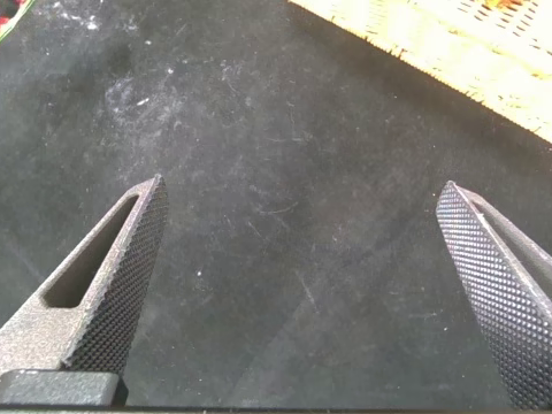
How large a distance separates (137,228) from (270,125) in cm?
20.8

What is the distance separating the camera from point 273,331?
26.9 centimetres

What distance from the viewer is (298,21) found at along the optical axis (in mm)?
310

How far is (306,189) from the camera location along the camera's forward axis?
0.284 metres

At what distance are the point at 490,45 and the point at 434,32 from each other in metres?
0.037

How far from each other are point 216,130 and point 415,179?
160mm

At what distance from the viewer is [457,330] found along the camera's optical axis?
9.68 inches

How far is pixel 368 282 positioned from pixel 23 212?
30.2 cm

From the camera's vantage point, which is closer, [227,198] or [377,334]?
[377,334]

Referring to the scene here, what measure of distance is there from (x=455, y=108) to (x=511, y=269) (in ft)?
0.714

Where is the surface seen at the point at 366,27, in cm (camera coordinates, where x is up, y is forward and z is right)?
(13.6, 28.2, 6.8)

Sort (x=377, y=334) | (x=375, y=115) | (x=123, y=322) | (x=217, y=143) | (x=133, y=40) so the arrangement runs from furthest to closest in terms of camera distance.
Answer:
(x=133, y=40) > (x=217, y=143) > (x=375, y=115) > (x=377, y=334) > (x=123, y=322)

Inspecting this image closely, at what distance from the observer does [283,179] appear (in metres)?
0.289

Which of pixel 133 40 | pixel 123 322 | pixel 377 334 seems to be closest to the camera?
pixel 123 322

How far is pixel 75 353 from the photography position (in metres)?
0.073

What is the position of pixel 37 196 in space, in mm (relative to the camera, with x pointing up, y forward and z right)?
(10, 330, -213)

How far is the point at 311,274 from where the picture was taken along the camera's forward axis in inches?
10.67

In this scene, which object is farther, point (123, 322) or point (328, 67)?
point (328, 67)

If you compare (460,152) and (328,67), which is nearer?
(460,152)

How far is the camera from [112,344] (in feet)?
0.288

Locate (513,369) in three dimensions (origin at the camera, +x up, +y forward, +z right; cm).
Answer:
(-3.8, 8.6, 5.5)

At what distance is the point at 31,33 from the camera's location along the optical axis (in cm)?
36.4

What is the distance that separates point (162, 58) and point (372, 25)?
0.179 metres
